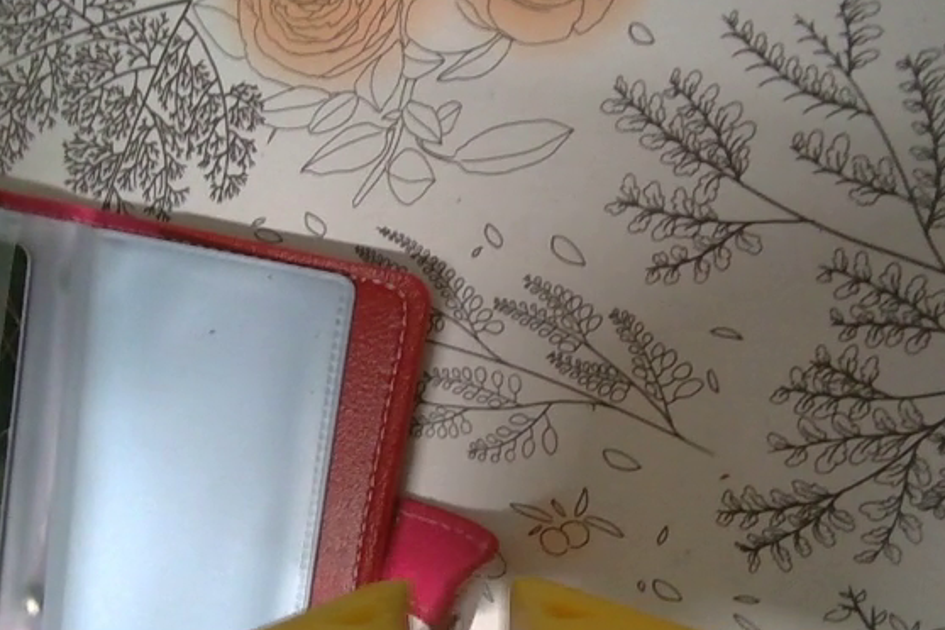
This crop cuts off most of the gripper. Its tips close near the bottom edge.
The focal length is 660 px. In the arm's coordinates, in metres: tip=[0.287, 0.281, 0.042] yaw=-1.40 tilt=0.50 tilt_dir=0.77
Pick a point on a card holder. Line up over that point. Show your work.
Card holder: pixel (215, 386)
Spot straight below the gripper: (501, 550)
Error right in the image ≈ -0.053 m
Error up in the image ≈ 0.030 m
Image right, in the arm's axes = (cos(yaw), sin(yaw)) = (cos(-1.40), sin(-1.40)) = (0.170, -0.985)
Image up, in the arm's axes = (-sin(yaw), cos(yaw)) = (0.985, 0.170)
Move = error right × image right + error up × image up = -0.053 × (0.170, -0.985) + 0.030 × (0.985, 0.170) = (0.021, 0.057) m
Goal = tip + move = (0.287, 0.281) + (0.021, 0.057) = (0.308, 0.338) m
Distance to move = √(0.021² + 0.057²) = 0.061 m
Already lined up (within 0.02 m)? 0.061 ≥ 0.02, so no
